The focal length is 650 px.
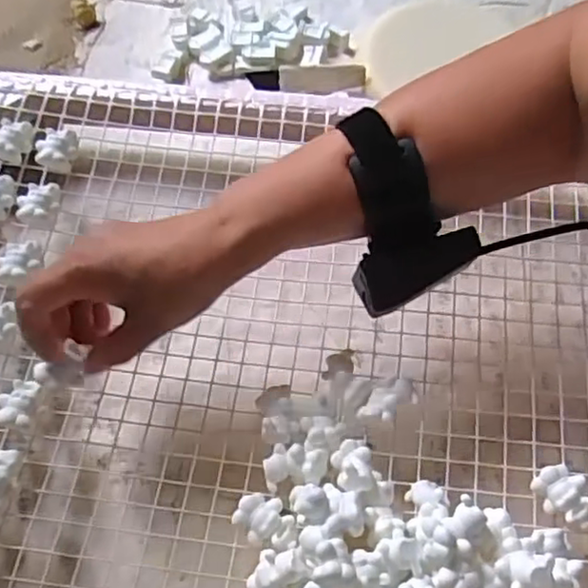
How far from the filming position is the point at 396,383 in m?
0.374

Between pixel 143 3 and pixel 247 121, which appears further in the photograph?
pixel 143 3

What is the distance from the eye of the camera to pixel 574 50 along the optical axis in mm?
309

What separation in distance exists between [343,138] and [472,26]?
0.387 m

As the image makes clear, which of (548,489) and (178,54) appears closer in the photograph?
(548,489)

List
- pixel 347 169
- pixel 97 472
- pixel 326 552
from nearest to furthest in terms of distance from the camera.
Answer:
pixel 326 552 < pixel 347 169 < pixel 97 472

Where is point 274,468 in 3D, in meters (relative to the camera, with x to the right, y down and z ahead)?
(-0.011, 0.096, 0.352)

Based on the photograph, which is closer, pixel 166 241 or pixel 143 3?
pixel 166 241

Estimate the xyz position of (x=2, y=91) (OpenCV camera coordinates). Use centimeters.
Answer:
(-21.4, -14.7, 50.5)

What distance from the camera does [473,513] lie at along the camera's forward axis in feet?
1.033

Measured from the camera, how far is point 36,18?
0.649 m

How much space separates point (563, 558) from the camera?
319 mm

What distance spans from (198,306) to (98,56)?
1.199 feet

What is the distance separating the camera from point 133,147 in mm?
507

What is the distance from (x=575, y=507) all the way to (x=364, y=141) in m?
0.221

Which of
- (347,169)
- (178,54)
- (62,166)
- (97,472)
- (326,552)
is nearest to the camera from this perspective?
(326,552)

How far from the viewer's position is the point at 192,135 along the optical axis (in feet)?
1.644

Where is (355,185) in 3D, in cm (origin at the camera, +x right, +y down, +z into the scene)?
(3.2, -5.5, 33.8)

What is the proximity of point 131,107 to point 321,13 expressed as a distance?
234 millimetres

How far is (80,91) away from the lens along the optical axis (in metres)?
0.506

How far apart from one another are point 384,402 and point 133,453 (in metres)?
0.168

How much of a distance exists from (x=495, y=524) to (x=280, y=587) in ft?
0.382

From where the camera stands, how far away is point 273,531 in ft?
1.108
